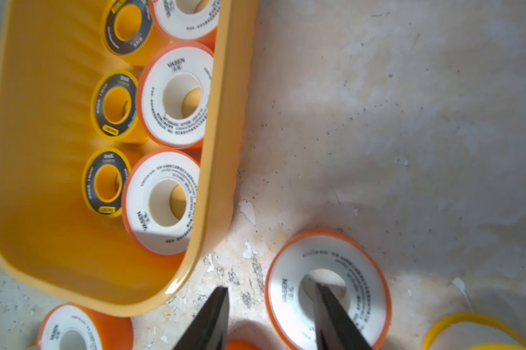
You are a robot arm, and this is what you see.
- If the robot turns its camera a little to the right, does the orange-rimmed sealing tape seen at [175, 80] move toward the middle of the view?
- No
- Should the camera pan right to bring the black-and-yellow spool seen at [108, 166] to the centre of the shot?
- No
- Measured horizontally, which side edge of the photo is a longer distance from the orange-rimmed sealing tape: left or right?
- Right
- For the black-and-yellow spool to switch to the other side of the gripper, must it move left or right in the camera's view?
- Right
